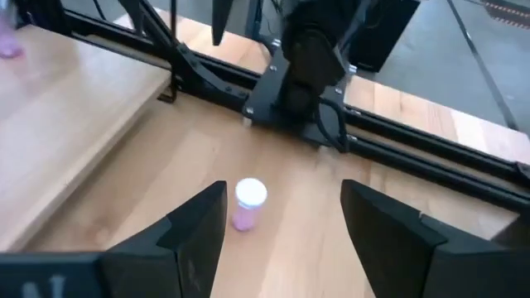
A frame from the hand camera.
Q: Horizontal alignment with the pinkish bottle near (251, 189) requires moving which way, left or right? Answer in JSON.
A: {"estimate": "left"}
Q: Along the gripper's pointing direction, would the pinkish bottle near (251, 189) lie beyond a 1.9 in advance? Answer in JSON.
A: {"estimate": true}
